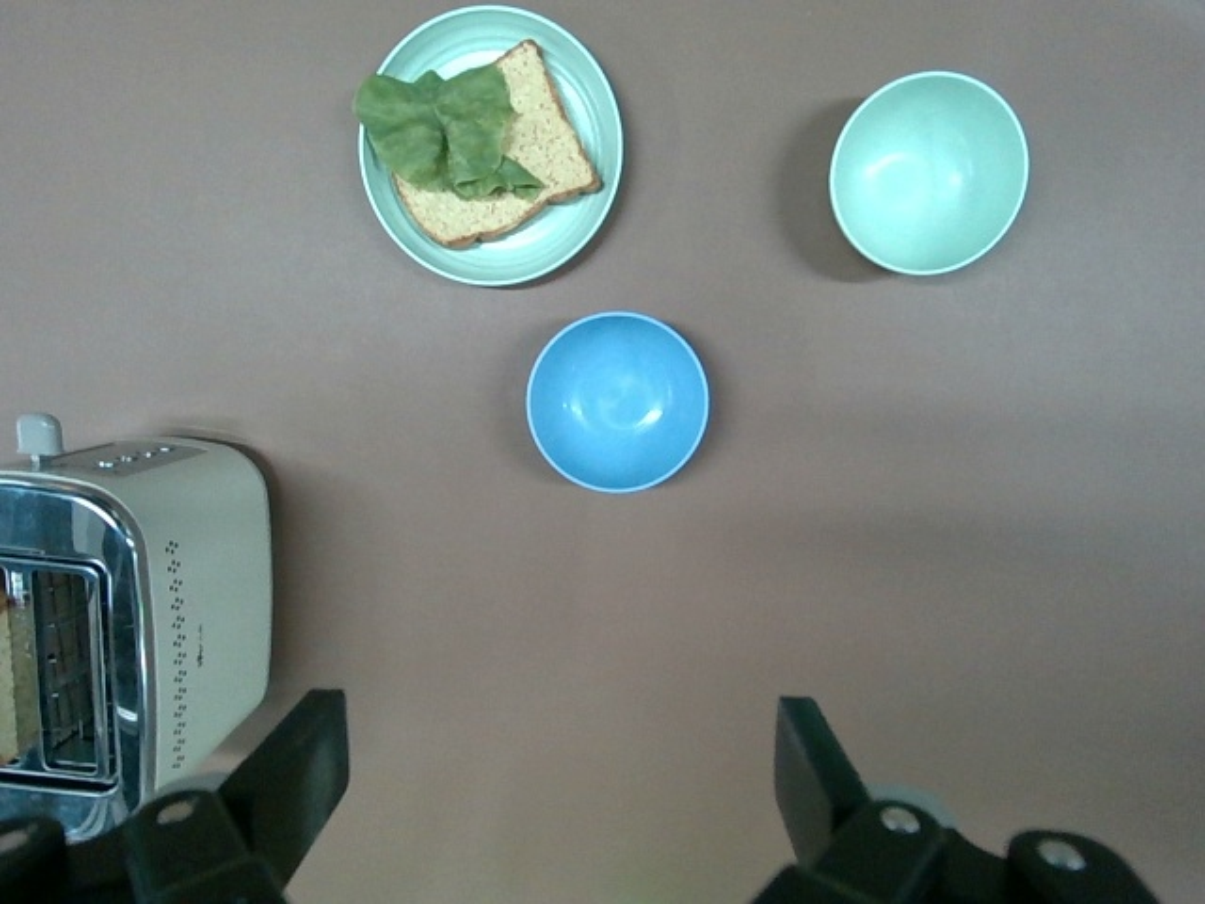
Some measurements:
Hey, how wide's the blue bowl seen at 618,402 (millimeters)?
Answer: ~138 mm
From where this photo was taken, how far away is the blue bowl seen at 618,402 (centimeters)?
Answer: ~58.9 cm
